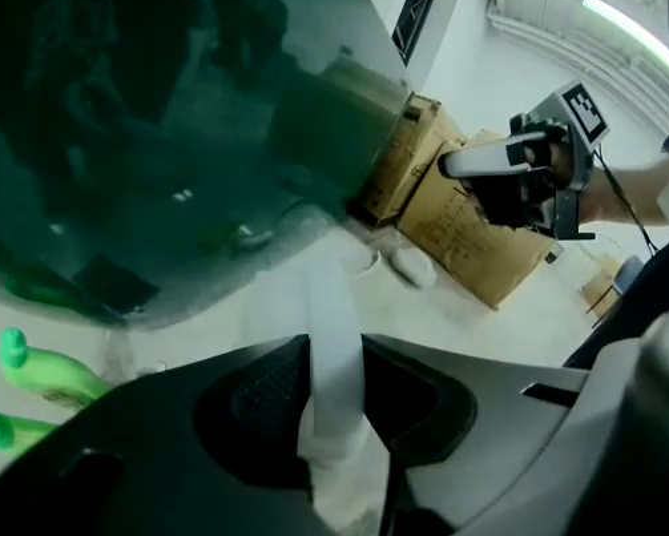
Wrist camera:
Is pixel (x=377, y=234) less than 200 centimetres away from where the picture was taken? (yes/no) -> Yes
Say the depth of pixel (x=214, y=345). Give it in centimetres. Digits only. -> 34.1
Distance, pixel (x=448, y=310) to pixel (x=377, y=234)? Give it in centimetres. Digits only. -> 40.4
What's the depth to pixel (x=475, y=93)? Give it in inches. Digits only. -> 62.3
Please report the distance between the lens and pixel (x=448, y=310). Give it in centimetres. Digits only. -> 64.3
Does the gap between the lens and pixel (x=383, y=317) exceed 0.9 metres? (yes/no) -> No
